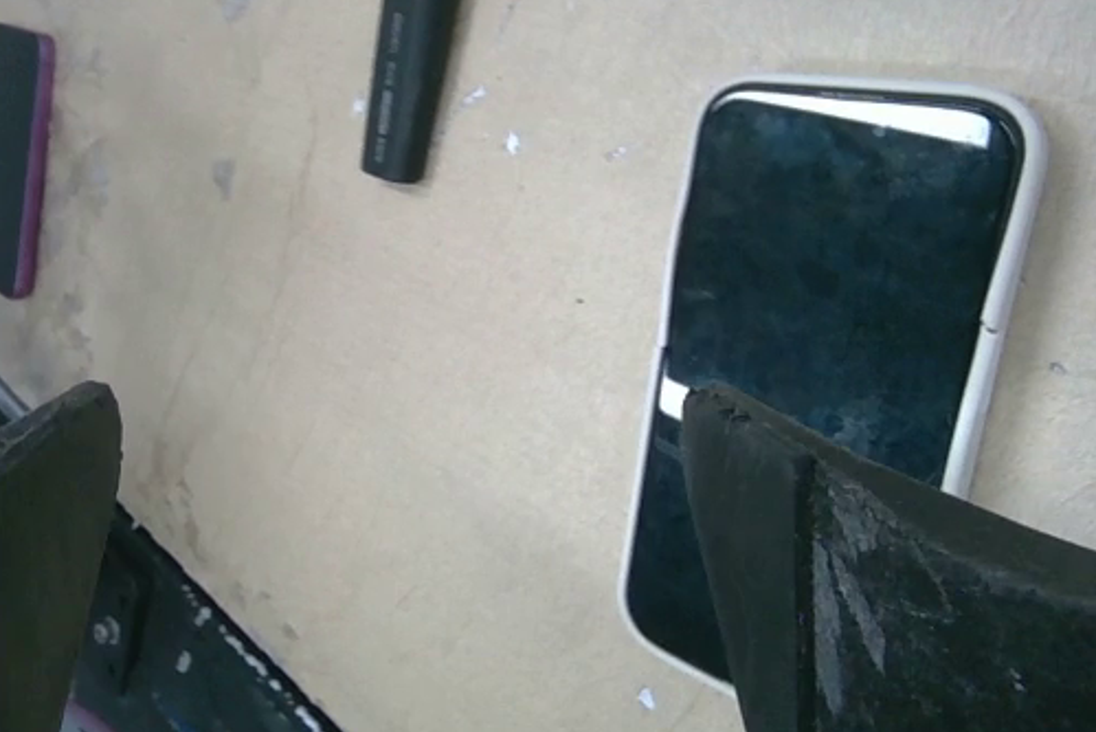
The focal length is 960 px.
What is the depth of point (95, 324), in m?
0.483
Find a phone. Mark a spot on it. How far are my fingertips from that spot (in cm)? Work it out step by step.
Where the fingertips would meet: pixel (400, 401), depth ≈ 15.0 cm
Phone: pixel (835, 311), depth ≈ 21.2 cm
Ahead = object depth - fingertip depth = 21.2 - 15.0 = 6.2 cm
Right of the fingertips ≈ 9.6 cm
Down from the fingertips ≈ -1.4 cm
Straight-line distance = sqrt(ahead^2 + right^2 + down^2) = sqrt(6.2^2 + 9.6^2 + (-1.4)^2) = 11.5 cm
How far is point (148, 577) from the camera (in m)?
0.451
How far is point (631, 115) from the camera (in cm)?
26.1
